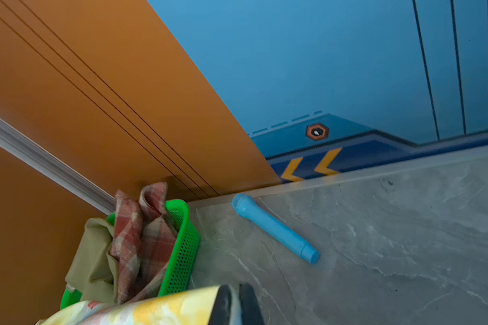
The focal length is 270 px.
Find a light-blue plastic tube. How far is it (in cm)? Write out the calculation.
Position in the image: (243, 204)
Edges: (233, 198), (319, 257)
Apparent size = sqrt((319 - 233)^2 + (257 - 198)^2) = 104 px
Actual size ≈ 22.3 cm
Depth = focal length * actual size / apparent size = 270 * 22.3 / 104 = 57.9 cm
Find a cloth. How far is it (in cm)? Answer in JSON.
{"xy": [117, 269], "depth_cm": 60.1}
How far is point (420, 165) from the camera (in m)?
0.49
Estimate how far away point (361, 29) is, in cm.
37.8
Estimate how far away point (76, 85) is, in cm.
57.2
